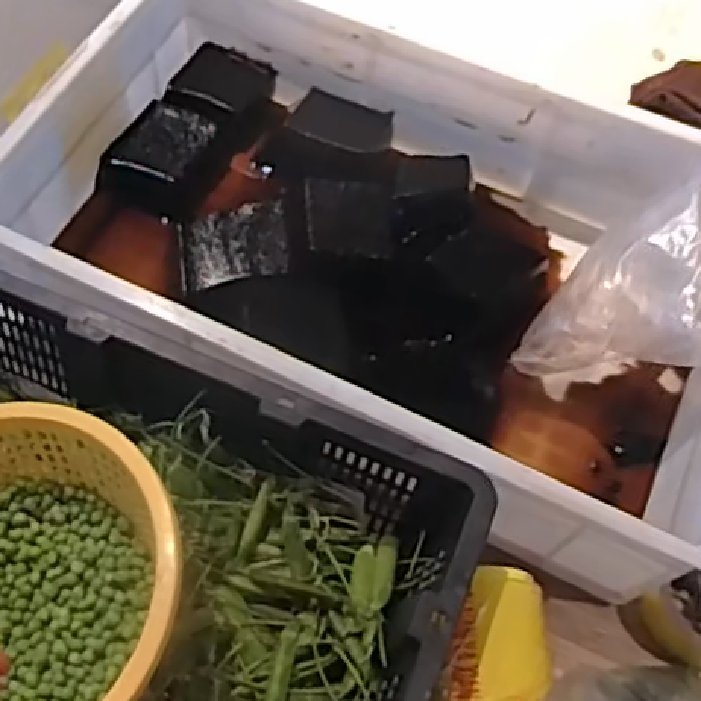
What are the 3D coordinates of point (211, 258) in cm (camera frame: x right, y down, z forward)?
(-12.9, -8.4, 78.4)

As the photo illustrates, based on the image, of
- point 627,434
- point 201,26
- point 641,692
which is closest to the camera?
point 641,692

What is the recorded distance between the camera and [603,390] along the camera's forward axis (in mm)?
814

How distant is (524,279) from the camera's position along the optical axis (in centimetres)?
82.4

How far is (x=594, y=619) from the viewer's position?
72.1 centimetres

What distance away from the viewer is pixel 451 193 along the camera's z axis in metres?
0.853

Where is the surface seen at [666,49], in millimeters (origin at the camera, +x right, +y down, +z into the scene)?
(322, -309, 940)

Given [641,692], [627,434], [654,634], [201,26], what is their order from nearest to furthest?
[641,692] → [654,634] → [627,434] → [201,26]

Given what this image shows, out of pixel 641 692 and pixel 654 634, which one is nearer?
pixel 641 692

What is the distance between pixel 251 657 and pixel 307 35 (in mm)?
588

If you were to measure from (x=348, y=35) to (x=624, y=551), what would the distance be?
524mm

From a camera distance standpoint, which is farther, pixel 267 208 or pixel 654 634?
pixel 267 208

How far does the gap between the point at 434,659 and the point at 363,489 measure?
15.5 cm

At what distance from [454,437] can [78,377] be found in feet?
1.016

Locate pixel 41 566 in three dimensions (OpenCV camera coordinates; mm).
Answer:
(-213, 149, 567)

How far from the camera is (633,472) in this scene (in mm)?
771

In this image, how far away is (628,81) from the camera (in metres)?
0.899

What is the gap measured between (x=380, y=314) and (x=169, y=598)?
37.5 centimetres

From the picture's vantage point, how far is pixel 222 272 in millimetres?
777

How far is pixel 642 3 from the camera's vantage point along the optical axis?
3.248 feet

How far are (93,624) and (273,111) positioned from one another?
1.984 ft

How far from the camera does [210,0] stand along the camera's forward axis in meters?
0.875

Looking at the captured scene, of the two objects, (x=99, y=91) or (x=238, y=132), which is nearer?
(x=99, y=91)
